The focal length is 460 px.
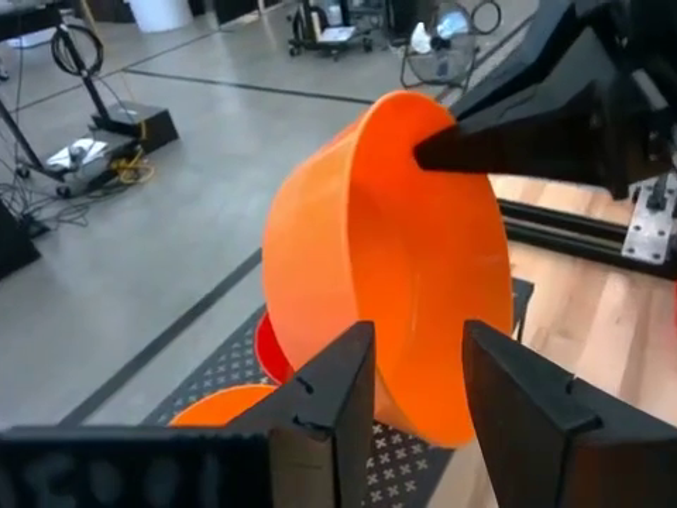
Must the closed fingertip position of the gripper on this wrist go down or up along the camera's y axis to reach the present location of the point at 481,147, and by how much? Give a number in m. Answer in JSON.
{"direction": "up", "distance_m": 0.061}

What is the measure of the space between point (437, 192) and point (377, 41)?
4.618 meters

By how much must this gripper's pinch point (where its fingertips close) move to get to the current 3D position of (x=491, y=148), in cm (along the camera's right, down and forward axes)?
(3.9, -6.0, 6.2)

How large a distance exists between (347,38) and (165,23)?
2.438 meters

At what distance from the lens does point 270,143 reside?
10.244ft

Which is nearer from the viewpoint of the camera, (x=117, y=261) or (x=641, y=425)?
(x=641, y=425)

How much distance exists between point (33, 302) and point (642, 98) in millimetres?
2511

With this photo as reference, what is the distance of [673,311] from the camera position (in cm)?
51.4

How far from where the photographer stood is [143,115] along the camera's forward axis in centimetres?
319.3

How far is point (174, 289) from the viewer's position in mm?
2074

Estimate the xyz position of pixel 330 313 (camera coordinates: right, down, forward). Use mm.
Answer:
(-2, 15, 113)

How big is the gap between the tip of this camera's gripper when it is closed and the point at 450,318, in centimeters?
9.0

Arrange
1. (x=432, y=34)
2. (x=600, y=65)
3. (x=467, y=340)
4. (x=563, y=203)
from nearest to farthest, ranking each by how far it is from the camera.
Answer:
(x=467, y=340)
(x=600, y=65)
(x=563, y=203)
(x=432, y=34)

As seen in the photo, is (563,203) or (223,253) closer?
(563,203)

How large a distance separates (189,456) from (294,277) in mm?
88

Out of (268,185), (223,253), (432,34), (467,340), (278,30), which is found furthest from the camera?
(278,30)

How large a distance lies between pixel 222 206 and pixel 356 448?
2591 mm

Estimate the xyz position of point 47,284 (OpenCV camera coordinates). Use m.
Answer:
(-1.366, 0.144, 2.258)

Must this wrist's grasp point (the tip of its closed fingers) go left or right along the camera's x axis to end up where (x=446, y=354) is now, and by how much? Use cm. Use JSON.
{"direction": "right", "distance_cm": 2.5}

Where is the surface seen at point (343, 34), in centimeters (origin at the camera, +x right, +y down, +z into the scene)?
(5.5, -208.3, 435.7)

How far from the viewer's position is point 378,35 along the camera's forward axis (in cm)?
434.8

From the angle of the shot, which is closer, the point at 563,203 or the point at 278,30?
the point at 563,203

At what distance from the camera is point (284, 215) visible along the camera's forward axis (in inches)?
5.27

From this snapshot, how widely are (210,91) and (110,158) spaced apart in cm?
138.1

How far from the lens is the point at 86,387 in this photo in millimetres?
1715

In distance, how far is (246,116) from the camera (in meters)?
3.516

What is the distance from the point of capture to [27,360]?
1.877 m
